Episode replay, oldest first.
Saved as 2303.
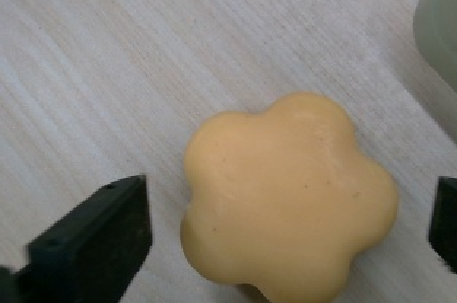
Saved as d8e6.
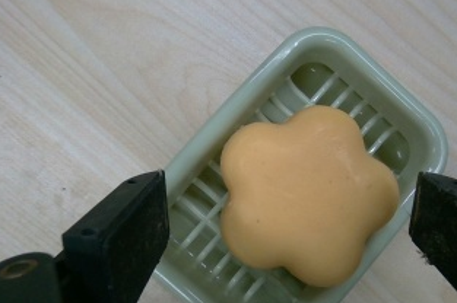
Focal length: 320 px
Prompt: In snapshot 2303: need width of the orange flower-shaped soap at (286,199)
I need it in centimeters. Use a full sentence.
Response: In reality, the orange flower-shaped soap at (286,199) is 5.9 cm wide.

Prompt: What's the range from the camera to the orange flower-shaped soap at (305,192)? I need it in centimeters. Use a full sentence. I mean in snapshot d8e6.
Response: The depth of the orange flower-shaped soap at (305,192) is 10.5 cm.

